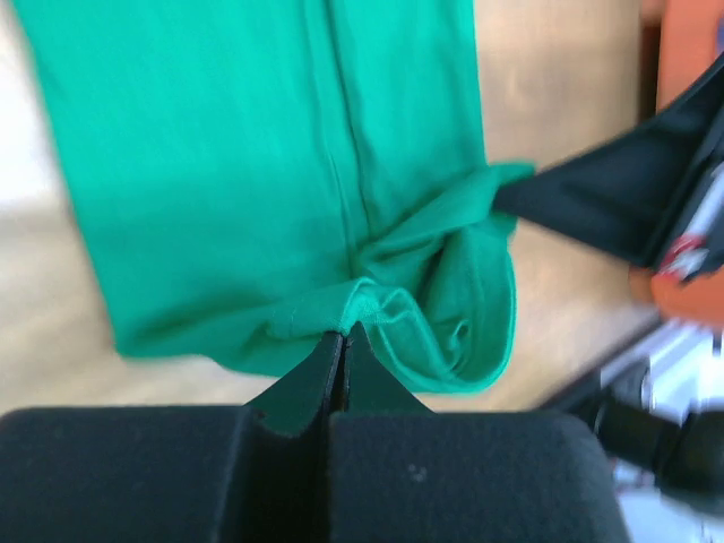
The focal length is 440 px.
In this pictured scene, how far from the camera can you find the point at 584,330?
0.410 m

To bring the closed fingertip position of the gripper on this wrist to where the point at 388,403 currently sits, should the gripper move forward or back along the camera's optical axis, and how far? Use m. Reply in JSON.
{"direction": "back", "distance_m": 0.067}

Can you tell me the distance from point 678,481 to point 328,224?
1.149 ft

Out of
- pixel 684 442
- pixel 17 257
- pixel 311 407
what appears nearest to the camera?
pixel 311 407

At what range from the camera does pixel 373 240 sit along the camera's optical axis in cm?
25.4

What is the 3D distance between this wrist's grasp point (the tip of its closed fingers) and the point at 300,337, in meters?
0.018

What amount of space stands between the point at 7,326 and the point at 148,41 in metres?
0.124

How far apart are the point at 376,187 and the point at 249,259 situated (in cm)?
8.3

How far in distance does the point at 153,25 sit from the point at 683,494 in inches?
18.44

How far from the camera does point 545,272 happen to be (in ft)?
1.185

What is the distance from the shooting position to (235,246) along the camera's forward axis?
211 millimetres

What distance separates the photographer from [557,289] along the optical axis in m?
0.375

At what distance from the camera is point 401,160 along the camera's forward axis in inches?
10.20

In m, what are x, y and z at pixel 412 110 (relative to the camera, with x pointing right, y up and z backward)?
(0.028, 0.099, -0.262)

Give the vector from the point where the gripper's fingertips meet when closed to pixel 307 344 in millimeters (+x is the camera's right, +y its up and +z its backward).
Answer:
(-14, -5, -6)

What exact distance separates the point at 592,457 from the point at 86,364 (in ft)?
0.663

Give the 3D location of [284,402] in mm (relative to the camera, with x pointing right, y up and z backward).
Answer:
(-15, -23, -82)

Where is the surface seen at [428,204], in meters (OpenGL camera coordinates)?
(0.039, 0.045, -0.273)

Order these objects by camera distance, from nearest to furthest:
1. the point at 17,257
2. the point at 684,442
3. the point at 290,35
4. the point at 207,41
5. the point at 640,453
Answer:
the point at 17,257 < the point at 207,41 < the point at 290,35 < the point at 684,442 < the point at 640,453

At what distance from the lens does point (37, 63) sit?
0.159 m

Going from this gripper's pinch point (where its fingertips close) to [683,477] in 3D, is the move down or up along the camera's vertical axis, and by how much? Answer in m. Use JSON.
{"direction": "down", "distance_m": 0.141}

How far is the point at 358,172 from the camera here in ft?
0.808

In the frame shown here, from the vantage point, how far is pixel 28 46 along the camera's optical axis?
15.8cm

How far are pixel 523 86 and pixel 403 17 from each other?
11.4cm

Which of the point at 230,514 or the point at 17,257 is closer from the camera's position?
the point at 230,514

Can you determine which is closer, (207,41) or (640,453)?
(207,41)

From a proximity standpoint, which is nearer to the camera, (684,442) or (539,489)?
(539,489)
